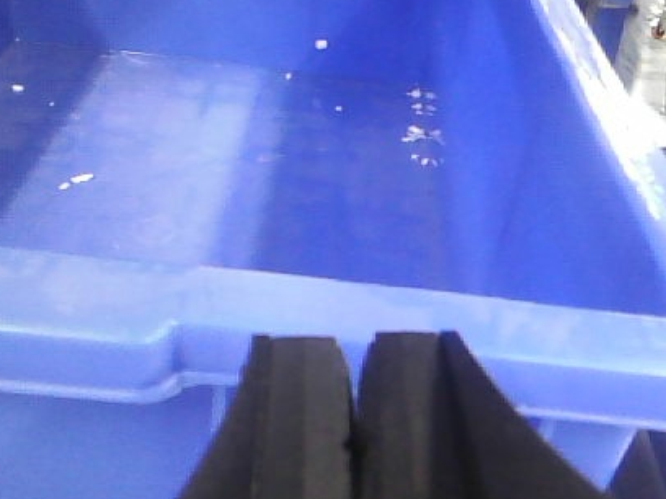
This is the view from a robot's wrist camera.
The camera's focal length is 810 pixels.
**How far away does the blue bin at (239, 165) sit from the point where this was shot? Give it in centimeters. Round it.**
The camera is 49 centimeters from the blue bin at (239, 165).

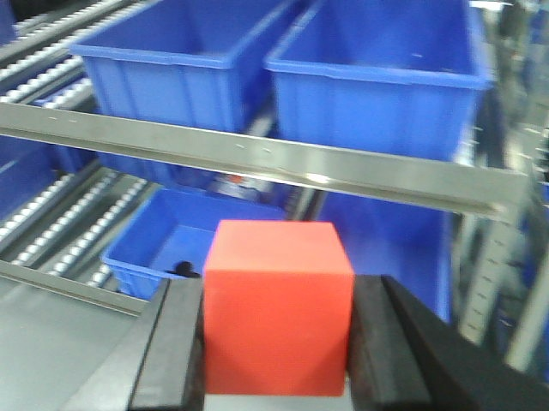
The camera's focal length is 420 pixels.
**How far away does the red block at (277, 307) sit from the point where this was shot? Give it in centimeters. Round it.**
The camera is 10 centimeters from the red block at (277, 307).

